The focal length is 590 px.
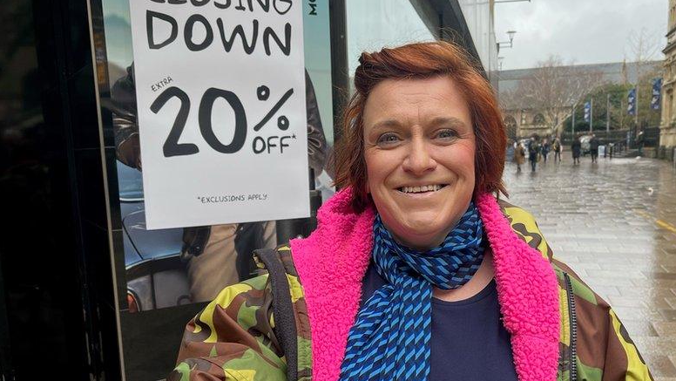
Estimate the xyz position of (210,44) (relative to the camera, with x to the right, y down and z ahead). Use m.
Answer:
(-0.60, -0.69, 2.84)

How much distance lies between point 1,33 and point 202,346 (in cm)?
240

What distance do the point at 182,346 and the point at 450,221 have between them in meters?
0.75

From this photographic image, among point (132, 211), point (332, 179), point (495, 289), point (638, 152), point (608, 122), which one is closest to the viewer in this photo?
point (495, 289)

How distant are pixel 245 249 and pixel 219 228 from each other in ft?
0.62

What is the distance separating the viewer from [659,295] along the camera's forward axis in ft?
19.7

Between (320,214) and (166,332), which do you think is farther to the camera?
(166,332)

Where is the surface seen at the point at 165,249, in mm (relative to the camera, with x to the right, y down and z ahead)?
(-837, 288, 2885)

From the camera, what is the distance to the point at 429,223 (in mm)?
1504

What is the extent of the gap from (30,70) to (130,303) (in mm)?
1318

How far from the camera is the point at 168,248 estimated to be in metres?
2.90

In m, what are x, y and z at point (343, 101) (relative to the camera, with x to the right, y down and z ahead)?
(0.03, -0.50, 3.35)

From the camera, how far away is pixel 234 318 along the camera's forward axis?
145 centimetres

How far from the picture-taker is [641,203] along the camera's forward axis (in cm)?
1416

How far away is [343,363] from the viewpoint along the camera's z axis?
4.61ft

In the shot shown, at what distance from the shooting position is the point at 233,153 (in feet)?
9.69

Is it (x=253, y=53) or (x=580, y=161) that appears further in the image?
(x=580, y=161)

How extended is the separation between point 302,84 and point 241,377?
2.02 meters

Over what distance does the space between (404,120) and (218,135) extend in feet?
5.23

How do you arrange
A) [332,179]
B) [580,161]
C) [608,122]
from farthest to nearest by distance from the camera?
[608,122] > [580,161] > [332,179]

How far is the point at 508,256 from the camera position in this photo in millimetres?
1483

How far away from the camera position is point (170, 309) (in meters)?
2.97

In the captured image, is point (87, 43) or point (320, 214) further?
point (87, 43)
